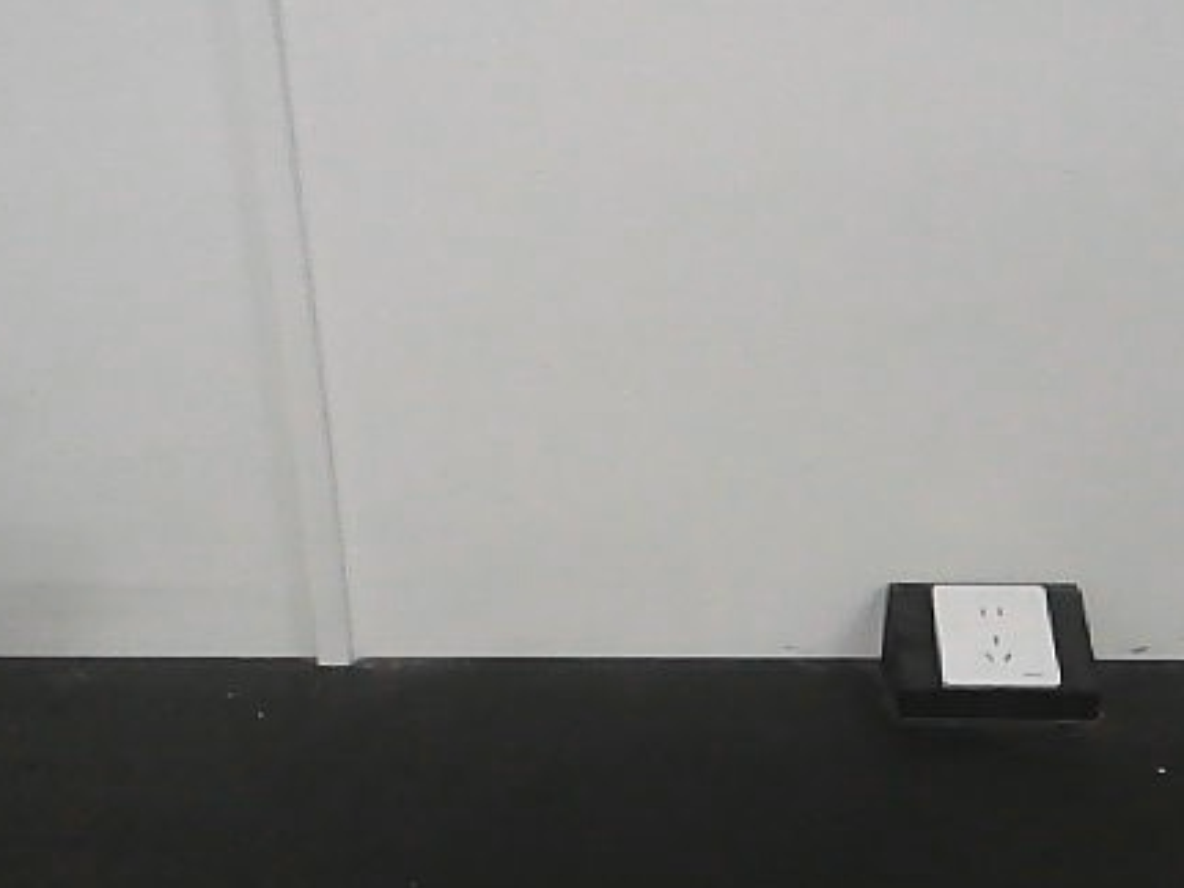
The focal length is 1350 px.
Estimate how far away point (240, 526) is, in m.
1.036
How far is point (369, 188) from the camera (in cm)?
92.9
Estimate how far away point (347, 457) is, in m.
1.011
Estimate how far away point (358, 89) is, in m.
0.903
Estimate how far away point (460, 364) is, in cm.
98.1
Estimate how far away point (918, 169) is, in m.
0.922
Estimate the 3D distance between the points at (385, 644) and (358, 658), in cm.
2.4
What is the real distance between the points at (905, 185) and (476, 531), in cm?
40.3
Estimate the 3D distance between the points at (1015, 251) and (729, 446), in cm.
24.4
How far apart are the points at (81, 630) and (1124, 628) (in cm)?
83.3
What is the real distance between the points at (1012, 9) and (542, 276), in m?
0.357
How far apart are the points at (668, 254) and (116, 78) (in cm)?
38.7
